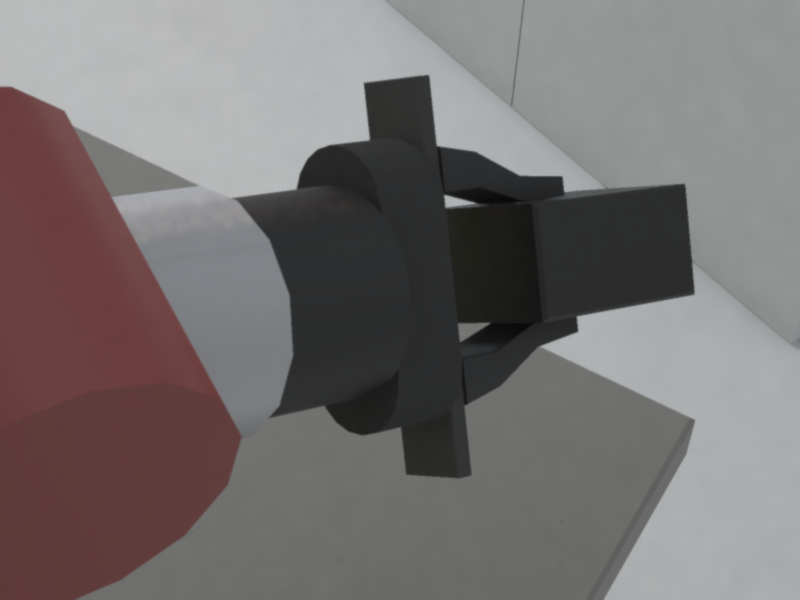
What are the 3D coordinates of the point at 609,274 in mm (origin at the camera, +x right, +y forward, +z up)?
(65, 686, 8)

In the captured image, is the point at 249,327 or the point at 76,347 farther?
the point at 249,327

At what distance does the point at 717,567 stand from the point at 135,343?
1.379 m

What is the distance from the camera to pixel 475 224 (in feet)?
2.243

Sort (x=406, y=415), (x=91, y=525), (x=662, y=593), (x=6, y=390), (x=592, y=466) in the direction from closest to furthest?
(x=6, y=390)
(x=91, y=525)
(x=406, y=415)
(x=592, y=466)
(x=662, y=593)

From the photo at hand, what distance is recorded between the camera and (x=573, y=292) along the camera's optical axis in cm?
67.5

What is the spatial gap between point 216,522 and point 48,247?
32.0 cm

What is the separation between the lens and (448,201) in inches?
81.04

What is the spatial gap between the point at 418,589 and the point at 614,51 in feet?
3.852

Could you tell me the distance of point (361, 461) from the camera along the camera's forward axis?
85.4 centimetres

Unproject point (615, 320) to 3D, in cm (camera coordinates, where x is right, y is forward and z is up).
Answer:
(19.3, 198.7, -1.8)

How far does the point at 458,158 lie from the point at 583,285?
0.057 metres

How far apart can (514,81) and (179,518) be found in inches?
61.39

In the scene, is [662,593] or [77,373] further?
[662,593]

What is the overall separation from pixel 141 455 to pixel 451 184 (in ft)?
0.528

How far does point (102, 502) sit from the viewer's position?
54.5cm

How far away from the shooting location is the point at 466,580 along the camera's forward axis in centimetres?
82.6

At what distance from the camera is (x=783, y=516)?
6.154 feet

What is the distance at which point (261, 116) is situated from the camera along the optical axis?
2.110 m

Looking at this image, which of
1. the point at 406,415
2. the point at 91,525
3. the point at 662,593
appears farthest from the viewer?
the point at 662,593

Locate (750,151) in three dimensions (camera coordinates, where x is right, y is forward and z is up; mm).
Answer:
(294, 1862, 124)

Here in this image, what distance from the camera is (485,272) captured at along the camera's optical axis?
68.3 centimetres
